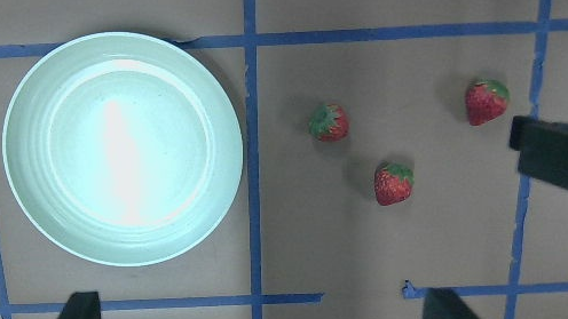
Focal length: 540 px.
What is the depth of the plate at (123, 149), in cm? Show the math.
Real size ≈ 19.7 cm
Edges: (2, 149), (242, 149)
Apparent size = 242 - 2 = 240 px
Distance from the camera = focal length * real size / apparent size = 540 * 19.7 / 240 = 44.3 cm
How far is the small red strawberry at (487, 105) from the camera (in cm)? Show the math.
Real size ≈ 3.2 cm
Edges: (487, 80), (487, 120)
Apparent size = 120 - 80 = 40 px
Distance from the camera = focal length * real size / apparent size = 540 * 3.2 / 40 = 43.2 cm
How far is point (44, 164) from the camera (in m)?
0.46
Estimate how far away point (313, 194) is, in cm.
47.7
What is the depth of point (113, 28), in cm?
43.7
